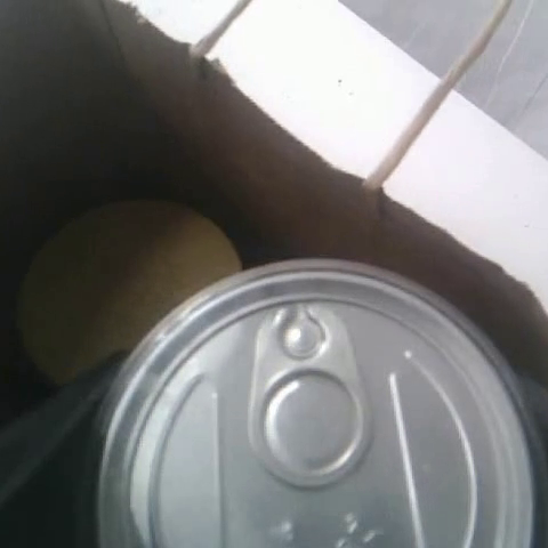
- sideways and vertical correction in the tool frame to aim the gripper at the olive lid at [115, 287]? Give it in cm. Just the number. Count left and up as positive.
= [8.1, -2.3]
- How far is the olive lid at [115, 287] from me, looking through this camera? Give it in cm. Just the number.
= 23.2
